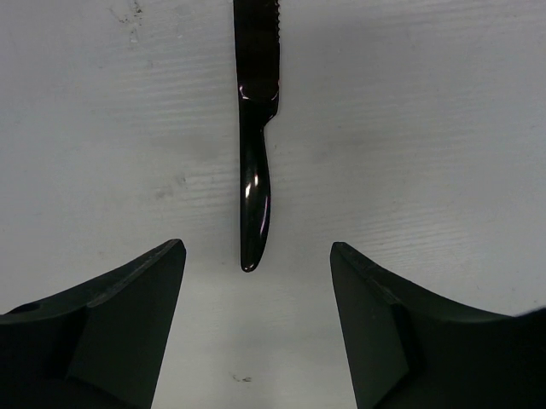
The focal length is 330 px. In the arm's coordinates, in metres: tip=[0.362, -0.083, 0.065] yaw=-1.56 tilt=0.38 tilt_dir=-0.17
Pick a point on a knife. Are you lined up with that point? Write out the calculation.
Knife: pixel (257, 16)
Going straight down, the gripper lands at: (254, 203)
Error right in the image ≈ 0.003 m
Error up in the image ≈ 0.091 m
Image right, in the arm's axes = (cos(yaw), sin(yaw)) = (cos(-1.56), sin(-1.56)) = (0.011, -1.000)
Image up, in the arm's axes = (-sin(yaw), cos(yaw)) = (1.000, 0.011)
Move = error right * image right + error up * image up = 0.003 * (0.011, -1.000) + 0.091 * (1.000, 0.011) = (0.091, -0.002) m
Goal = tip + move = (0.362, -0.083) + (0.091, -0.002) = (0.453, -0.085) m
Distance to move = sqrt(0.091^2 + (-0.002)^2) = 0.091 m
Lined up (within 0.02 m)? 0.091 >= 0.02, so no
